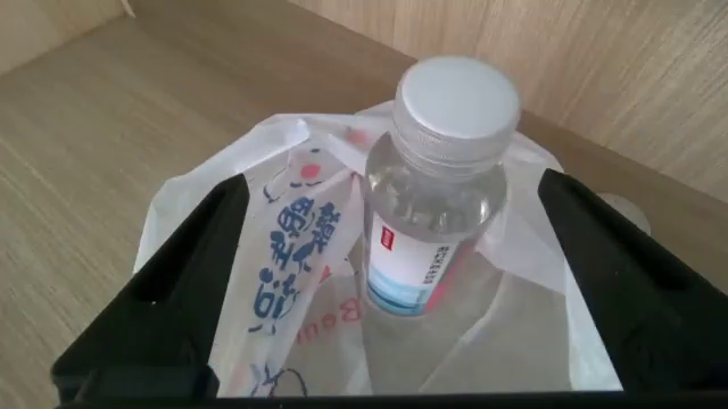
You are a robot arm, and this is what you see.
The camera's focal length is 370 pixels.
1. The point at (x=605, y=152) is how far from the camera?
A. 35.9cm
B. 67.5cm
A
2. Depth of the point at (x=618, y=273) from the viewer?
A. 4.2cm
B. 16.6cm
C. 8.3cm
C
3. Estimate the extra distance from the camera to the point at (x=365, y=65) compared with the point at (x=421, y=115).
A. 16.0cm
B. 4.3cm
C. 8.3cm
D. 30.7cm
D
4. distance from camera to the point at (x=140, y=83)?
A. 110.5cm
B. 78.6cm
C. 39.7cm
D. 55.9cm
C
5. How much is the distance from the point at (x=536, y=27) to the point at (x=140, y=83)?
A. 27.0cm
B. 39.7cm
B
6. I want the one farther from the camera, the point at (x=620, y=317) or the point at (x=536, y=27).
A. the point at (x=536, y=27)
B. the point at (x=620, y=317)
A
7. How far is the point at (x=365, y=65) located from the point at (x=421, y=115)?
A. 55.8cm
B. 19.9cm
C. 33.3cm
C
